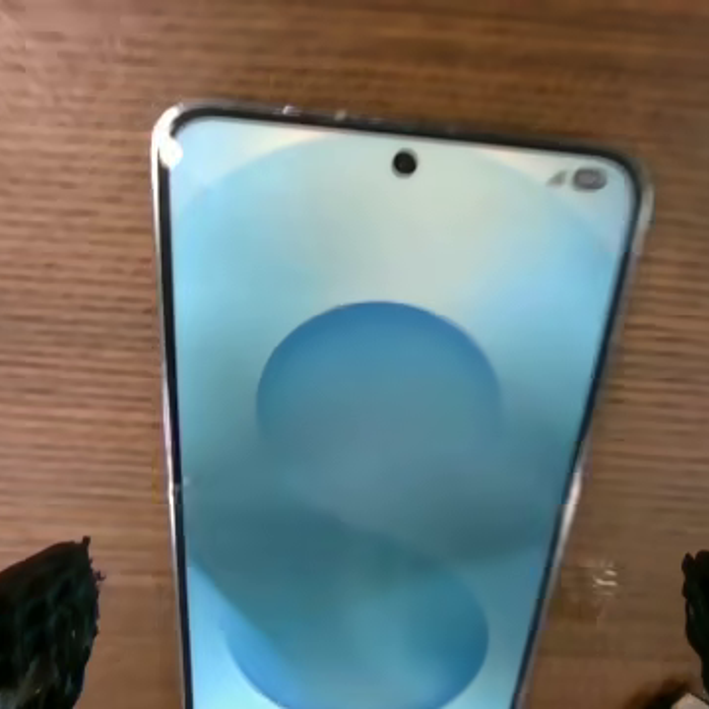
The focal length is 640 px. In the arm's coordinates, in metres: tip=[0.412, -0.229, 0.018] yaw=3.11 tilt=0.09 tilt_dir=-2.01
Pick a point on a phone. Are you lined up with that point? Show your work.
Phone: pixel (386, 396)
Going straight down, the gripper lands at: (395, 496)
Offset right in the picture ≈ -0.002 m
Offset up in the picture ≈ 0.020 m
Picture right, in the arm's axes = (cos(yaw), sin(yaw)) = (cos(3.11), sin(3.11)) = (-1.000, 0.032)
Picture up, in the arm's axes = (-sin(yaw), cos(yaw)) = (-0.032, -1.000)
Move = offset right × picture right + offset up × picture up = -0.002 × (-1.000, 0.032) + 0.020 × (-0.032, -1.000) = (0.001, -0.020) m
New position = tip + move = (0.412, -0.229) + (0.001, -0.020) = (0.413, -0.249) m
Distance to move = √(0.001² + (-0.020)²) = 0.02002 m
Lined up (within 0.02 m)? 0.02002 ≥ 0.02, so no
